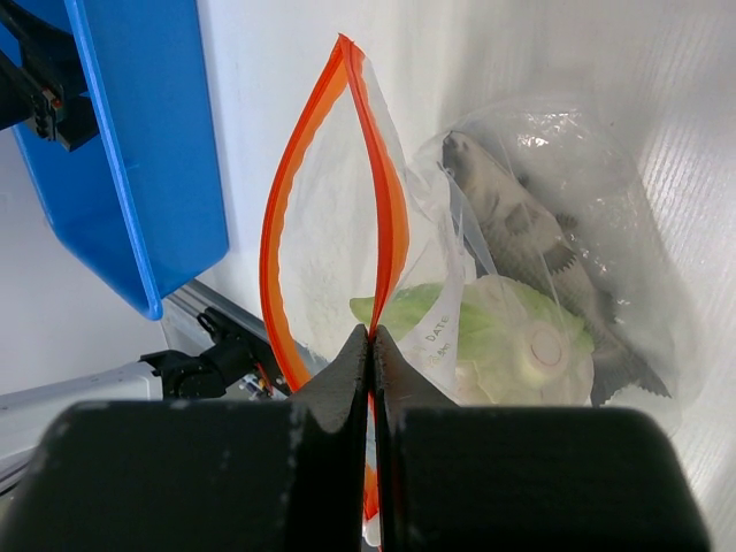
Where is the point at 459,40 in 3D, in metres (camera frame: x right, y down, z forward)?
(0.045, -0.147, 0.291)

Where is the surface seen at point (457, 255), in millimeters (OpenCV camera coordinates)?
(44, -7, 284)

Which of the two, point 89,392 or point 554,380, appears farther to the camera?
point 89,392

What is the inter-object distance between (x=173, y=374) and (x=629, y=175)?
531 millimetres

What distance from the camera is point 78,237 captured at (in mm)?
615

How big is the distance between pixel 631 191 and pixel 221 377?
1.724 ft

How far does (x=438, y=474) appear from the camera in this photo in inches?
1.17

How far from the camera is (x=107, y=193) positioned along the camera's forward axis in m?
0.643

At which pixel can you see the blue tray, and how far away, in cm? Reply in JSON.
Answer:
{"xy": [150, 150], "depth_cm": 43.1}

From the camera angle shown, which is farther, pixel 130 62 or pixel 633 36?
pixel 130 62

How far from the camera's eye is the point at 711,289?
0.246 meters

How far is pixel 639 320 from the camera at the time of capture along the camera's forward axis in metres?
0.261

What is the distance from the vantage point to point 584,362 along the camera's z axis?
0.867 feet

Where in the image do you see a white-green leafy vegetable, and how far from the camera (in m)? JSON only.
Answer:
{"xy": [506, 345], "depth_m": 0.257}

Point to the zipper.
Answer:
[385,219]

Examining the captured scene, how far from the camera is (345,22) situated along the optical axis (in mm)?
342

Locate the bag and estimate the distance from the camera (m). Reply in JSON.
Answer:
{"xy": [541, 265], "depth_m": 0.269}

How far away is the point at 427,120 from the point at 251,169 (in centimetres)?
24.0

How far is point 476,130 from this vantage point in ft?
0.935

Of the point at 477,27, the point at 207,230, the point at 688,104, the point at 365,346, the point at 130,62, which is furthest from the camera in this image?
the point at 207,230

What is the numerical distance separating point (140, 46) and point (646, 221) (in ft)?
1.419
